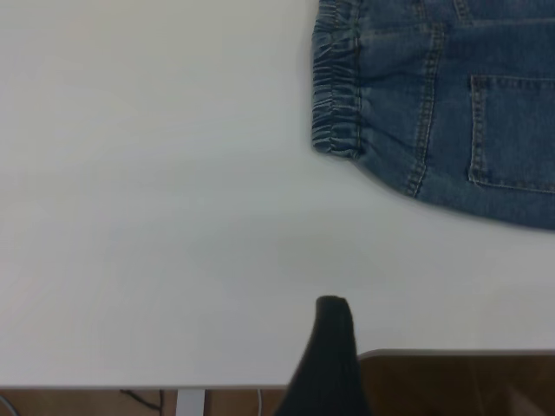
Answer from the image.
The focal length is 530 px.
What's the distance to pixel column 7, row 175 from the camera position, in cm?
48.1
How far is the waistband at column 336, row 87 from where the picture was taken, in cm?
45.8
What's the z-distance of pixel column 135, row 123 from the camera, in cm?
49.6
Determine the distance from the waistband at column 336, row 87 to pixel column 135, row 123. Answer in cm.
18.9
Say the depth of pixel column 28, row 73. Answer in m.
0.537
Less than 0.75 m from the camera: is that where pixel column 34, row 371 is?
yep
